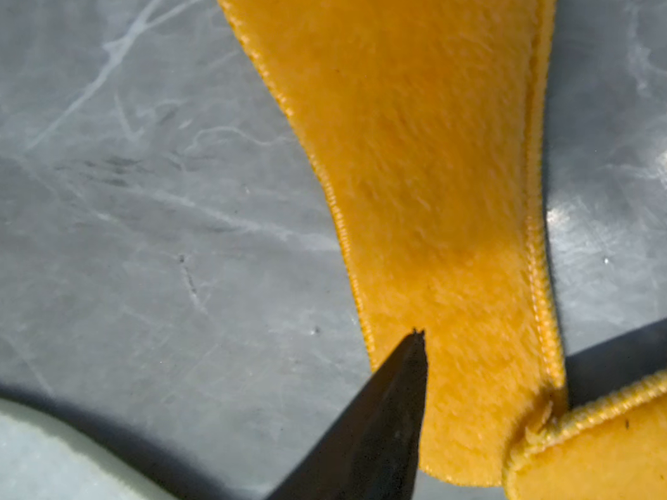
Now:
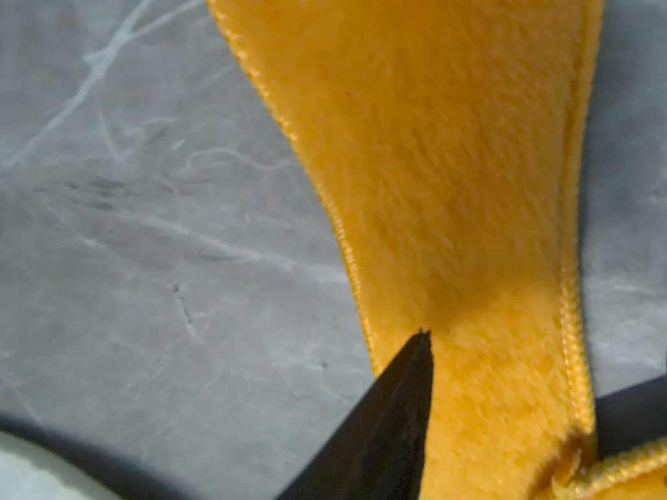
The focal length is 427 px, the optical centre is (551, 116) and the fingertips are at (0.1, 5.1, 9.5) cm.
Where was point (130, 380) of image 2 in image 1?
[137, 349]
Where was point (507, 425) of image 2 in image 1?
[484, 378]
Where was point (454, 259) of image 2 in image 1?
[432, 220]
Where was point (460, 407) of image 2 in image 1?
[440, 361]
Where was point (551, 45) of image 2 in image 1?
[511, 25]
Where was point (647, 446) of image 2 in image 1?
[611, 395]
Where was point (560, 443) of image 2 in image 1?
[533, 396]
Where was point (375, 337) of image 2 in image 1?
[363, 297]
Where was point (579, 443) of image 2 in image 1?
[550, 396]
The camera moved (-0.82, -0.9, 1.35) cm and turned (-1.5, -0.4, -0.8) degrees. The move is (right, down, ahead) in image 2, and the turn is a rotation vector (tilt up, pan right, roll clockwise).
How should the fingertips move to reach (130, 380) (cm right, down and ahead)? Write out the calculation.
Same point in image 1: (137, 349)
Lens distortion: small
Corrected for the turn = (137, 349) rotated by (1.5, 0.4, 0.8) degrees = (145, 328)
Disparity in y = 328 - 380 = -52 px
Pixels from centre = 328 - 116 = 212 px
Depth = (focal length * move down - pixels from centre * move ahead) / disparity = (427 * (-0.9) - 212 * 1.35) / (-52) = (-384.3 - 286.2) / (-52) = -670.5 / (-52) = 12.9 cm
Right of the camera: about -12.8 cm
Down from the camera: about 7.5 cm
Offset = (right, down, depth) - fingertips = (-12.8, 7.5, 12.9) - (0.1, 5.1, 9.5) = (-12.9, 2.4, 3.4) cm
Between the fingers? no
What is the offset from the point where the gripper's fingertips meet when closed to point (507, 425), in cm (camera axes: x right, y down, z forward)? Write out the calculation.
Same point in image 1: (484, 378)
Lens distortion: small
Corrected for the turn = (484, 378) rotated by (1.5, 0.4, 0.8) degrees = (485, 362)
Disparity in y = 362 - 425 = -63 px
Pixels from centre = 362 - 116 = 246 px
Depth = (focal length * move down - pixels from centre * move ahead) / disparity = (427 * (-0.9) - 246 * 1.35) / (-63) = (-384.3 - 332.1) / (-63) = -716.4 / (-63) = 11.4 cm
Right of the camera: about -1.2 cm
Down from the camera: about 7.7 cm
Offset = (right, down, depth) - fingertips = (-1.2, 7.7, 11.4) - (0.1, 5.1, 9.5) = (-1.3, 2.6, 1.9) cm
Between the fingers? no
